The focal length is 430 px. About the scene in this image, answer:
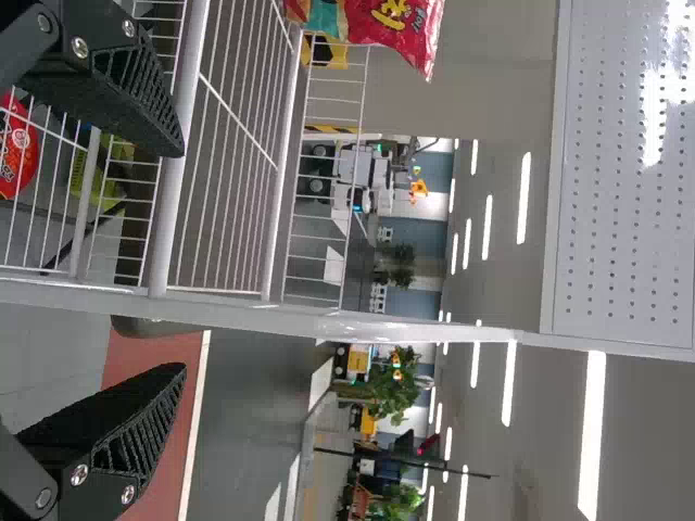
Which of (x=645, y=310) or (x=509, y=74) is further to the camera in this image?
(x=509, y=74)

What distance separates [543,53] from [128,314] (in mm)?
1734

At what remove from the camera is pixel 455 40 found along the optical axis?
160.7cm

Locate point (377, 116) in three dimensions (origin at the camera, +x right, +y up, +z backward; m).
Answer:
(0.128, 0.723, -2.181)

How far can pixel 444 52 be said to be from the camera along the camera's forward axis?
160.7 cm

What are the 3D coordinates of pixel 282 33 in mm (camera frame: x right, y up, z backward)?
(-87, 282, -531)

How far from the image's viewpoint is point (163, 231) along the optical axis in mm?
306

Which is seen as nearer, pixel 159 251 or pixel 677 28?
pixel 159 251

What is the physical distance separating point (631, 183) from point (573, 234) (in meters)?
0.10

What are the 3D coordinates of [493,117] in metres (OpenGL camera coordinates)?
(0.675, 0.672, -2.037)

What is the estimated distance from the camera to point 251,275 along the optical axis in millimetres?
511

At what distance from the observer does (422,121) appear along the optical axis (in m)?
2.16

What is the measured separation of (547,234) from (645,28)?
30.0 cm

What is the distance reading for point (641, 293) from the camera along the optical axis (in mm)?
512

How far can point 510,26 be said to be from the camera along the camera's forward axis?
1589 mm

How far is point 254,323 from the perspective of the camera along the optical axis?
0.29 meters

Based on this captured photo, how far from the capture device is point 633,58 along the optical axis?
0.54m

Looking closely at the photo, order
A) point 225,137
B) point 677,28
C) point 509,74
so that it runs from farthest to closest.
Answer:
point 509,74 → point 677,28 → point 225,137

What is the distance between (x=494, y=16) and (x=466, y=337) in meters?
1.62

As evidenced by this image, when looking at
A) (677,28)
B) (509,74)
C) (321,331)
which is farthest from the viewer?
(509,74)

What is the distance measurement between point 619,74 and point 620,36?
0.05 meters

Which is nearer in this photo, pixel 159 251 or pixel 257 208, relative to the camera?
pixel 159 251

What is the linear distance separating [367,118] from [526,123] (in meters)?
0.78
